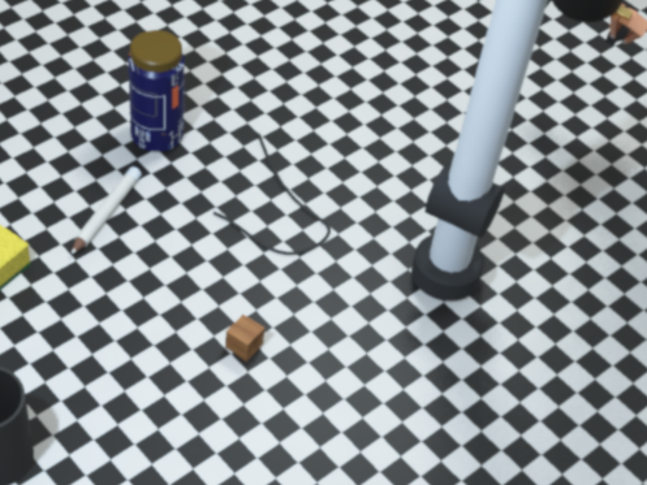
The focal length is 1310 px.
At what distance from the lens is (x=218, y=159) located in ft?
5.13

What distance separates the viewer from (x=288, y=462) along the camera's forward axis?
1301 millimetres

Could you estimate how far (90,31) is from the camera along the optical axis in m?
1.69

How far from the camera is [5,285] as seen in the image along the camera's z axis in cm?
141.0

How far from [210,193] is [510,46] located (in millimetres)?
455

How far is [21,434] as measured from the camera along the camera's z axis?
121.6 centimetres

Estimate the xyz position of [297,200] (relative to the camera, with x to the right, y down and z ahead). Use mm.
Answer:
(-30, -48, 1526)

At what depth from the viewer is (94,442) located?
1.30 metres

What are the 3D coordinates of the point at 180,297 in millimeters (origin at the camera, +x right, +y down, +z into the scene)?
(-156, 59, 1424)

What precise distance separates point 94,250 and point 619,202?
24.53 inches

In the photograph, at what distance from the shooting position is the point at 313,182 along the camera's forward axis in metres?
1.55

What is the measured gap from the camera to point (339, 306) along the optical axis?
1435 mm

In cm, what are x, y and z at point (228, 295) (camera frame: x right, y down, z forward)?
(-10.4, 5.8, 143.1)

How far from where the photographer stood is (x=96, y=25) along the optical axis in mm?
1700
